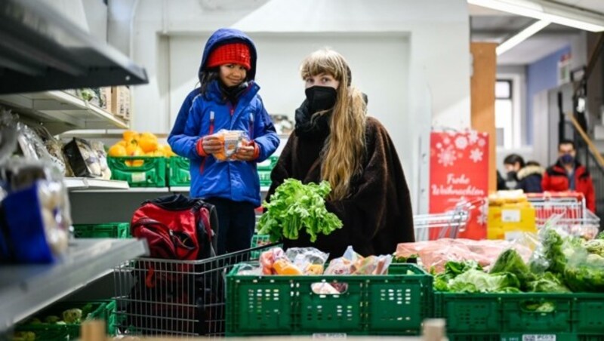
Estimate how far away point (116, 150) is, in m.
5.938
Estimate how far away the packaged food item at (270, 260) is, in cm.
277.5
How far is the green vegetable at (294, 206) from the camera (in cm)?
327.9
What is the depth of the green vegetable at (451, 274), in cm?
306.1
